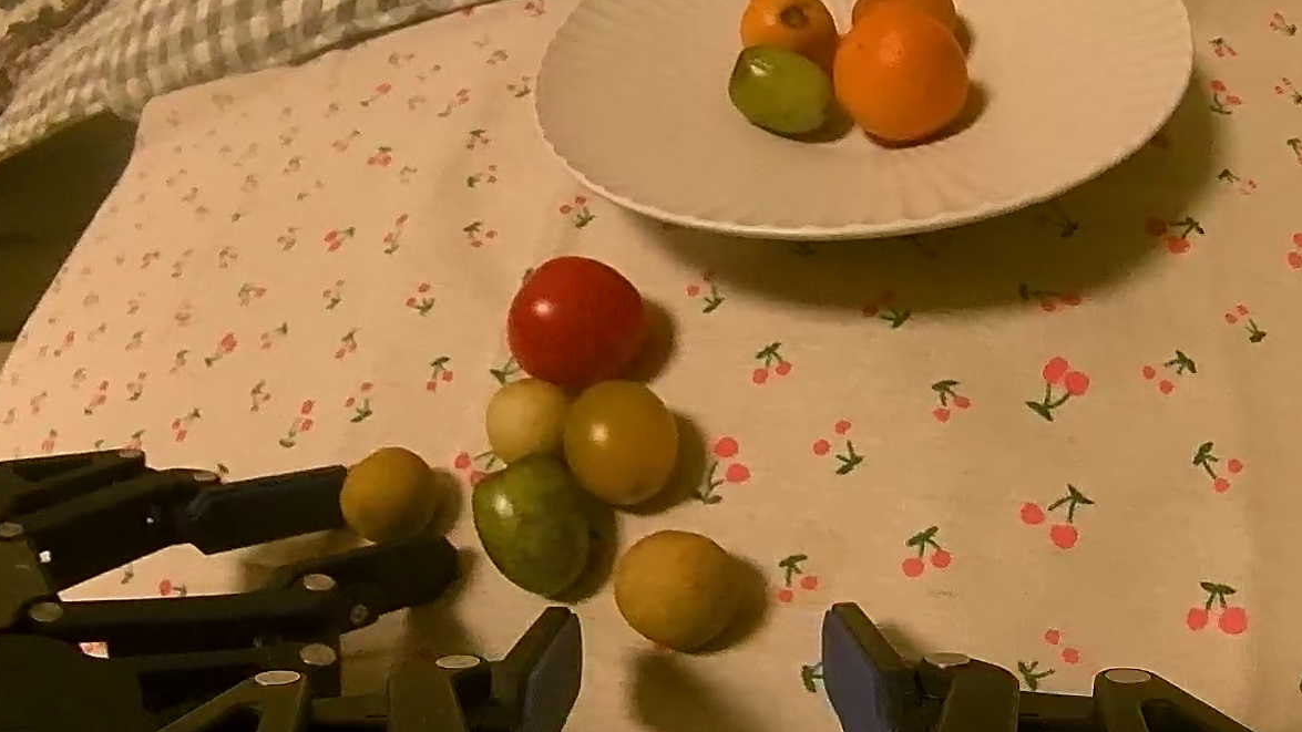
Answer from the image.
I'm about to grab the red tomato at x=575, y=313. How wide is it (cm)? 3.8 centimetres or so.
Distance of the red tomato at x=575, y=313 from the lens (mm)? 218 millimetres or so.
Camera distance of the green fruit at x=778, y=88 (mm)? Depth: 244 millimetres.
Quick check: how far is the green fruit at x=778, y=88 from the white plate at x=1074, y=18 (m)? I'd say 0.105 metres.
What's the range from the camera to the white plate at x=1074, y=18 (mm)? 232 millimetres, roughly.
